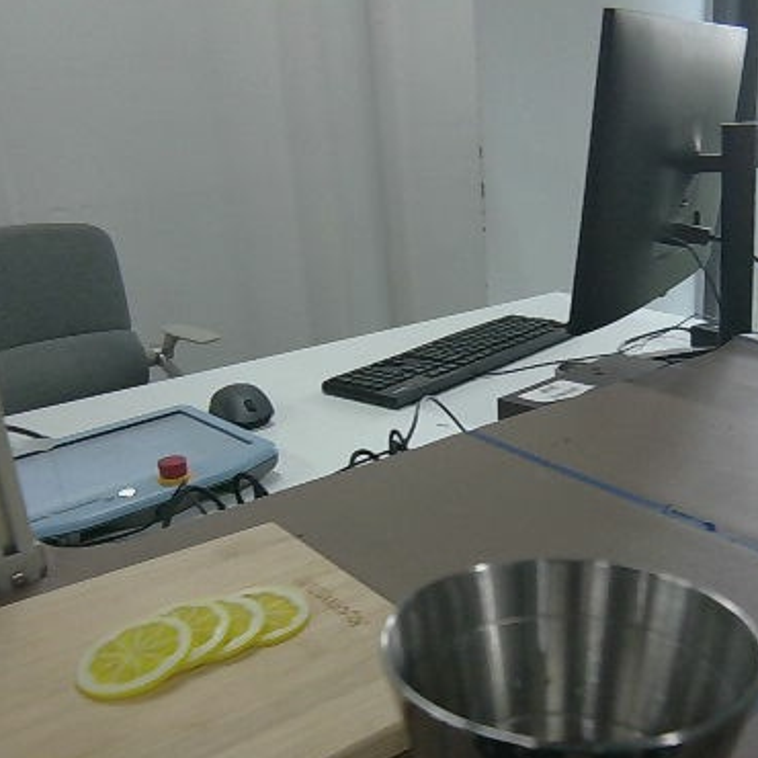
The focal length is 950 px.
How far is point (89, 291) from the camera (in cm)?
213.2
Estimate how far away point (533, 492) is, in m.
0.72
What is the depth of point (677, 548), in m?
0.63
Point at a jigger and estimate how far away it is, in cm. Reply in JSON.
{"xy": [578, 695], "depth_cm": 14.5}
